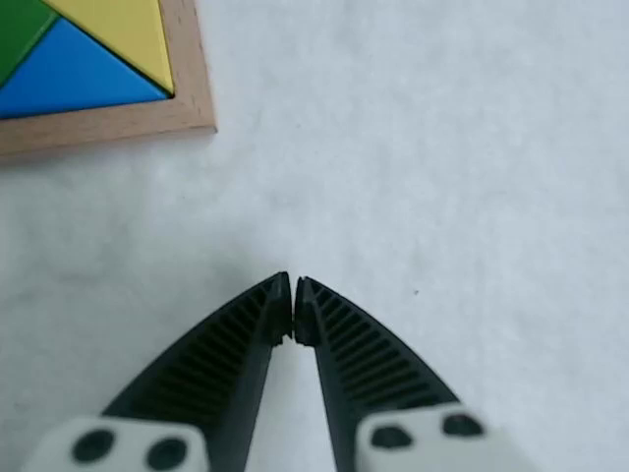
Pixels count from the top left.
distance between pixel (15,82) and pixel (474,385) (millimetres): 155
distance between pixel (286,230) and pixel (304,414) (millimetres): 52
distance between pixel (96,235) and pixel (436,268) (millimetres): 97
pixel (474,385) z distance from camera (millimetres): 135
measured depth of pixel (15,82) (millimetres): 117
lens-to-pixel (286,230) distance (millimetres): 127
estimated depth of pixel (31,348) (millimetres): 121
